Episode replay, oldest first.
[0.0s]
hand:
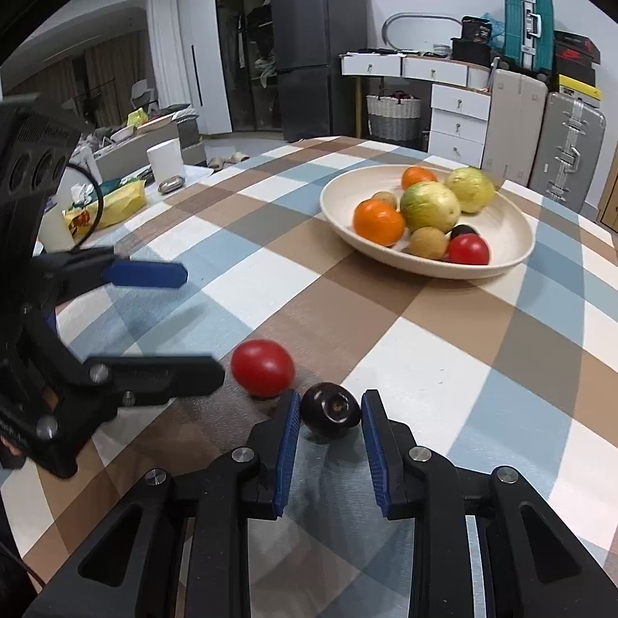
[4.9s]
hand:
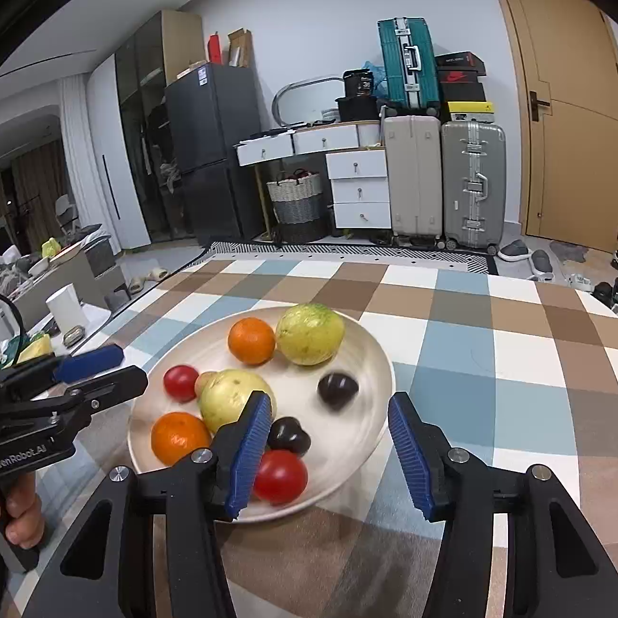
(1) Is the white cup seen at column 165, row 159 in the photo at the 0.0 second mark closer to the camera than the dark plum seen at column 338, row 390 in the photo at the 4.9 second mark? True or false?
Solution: False
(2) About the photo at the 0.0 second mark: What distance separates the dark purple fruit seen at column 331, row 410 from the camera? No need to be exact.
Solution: 12 cm
